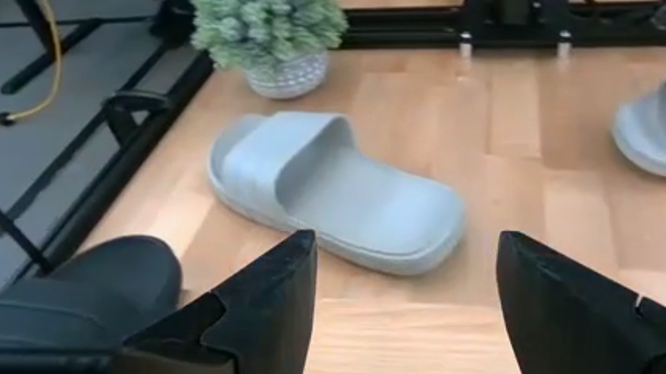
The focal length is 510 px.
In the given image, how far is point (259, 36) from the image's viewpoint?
483mm

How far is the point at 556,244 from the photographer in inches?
14.53

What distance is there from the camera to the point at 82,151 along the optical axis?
2.09 metres

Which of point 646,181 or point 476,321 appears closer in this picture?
point 476,321

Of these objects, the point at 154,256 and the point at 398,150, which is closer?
the point at 154,256

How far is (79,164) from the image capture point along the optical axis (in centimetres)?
202.9

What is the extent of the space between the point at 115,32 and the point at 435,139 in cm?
286.9

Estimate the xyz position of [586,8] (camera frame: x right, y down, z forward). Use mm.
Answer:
(296, -208, 565)

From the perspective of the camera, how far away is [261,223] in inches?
16.94

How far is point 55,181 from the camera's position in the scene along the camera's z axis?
6.496 feet

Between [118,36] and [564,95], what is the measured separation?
9.270 feet

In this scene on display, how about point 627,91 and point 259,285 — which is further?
point 627,91

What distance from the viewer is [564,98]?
49.0cm

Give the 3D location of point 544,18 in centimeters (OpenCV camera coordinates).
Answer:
(24.0, -19.2, 55.5)

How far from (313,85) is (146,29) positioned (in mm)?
2627

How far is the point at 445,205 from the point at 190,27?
8.452 feet

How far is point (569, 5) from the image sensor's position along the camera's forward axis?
57.0 cm

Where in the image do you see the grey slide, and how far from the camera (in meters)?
(335, 194), 0.410 meters

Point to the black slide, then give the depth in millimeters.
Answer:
[69, 291], 290 millimeters
